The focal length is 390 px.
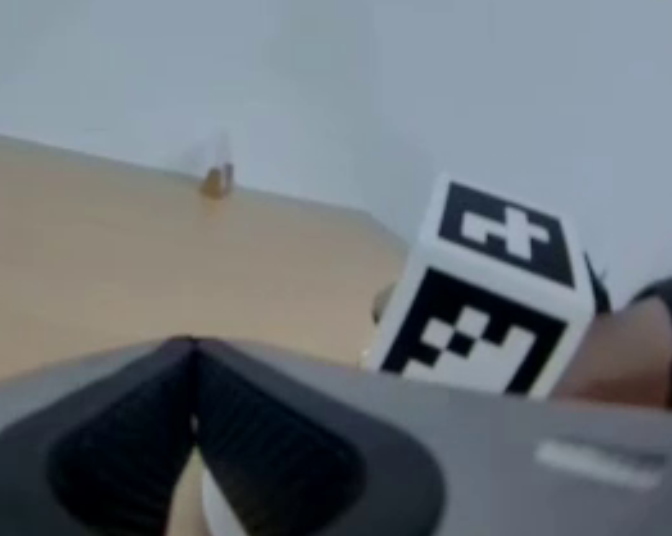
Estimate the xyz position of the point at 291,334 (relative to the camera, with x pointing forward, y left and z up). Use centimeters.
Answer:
(43.0, 4.5, -7.1)

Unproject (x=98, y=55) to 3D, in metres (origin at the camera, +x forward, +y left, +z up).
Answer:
(0.576, 0.443, 0.411)

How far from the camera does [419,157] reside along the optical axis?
39.77 inches

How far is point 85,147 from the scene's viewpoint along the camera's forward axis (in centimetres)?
65.8

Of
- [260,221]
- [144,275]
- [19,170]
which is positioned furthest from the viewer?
[260,221]

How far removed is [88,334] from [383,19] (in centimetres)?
87.2

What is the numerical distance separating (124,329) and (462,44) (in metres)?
1.004

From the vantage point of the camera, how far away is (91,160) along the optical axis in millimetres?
640

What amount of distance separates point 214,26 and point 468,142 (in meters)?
0.728

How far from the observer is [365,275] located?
653 millimetres

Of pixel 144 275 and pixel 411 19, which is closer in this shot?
pixel 144 275

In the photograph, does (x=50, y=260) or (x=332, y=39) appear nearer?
(x=50, y=260)

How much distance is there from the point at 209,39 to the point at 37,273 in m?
0.594

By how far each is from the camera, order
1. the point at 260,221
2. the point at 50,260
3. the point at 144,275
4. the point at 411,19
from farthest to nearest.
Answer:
the point at 411,19 → the point at 260,221 → the point at 144,275 → the point at 50,260

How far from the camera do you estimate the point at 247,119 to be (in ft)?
2.547

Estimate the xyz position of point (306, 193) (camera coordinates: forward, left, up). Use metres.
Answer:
(0.923, 0.064, 0.172)

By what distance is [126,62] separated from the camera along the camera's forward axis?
60.9 cm

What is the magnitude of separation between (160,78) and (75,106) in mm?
192

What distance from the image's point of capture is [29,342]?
9.64 inches

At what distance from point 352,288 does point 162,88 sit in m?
0.531

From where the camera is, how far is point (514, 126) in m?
1.112

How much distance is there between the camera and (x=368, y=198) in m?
1.000

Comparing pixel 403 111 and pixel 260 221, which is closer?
pixel 260 221
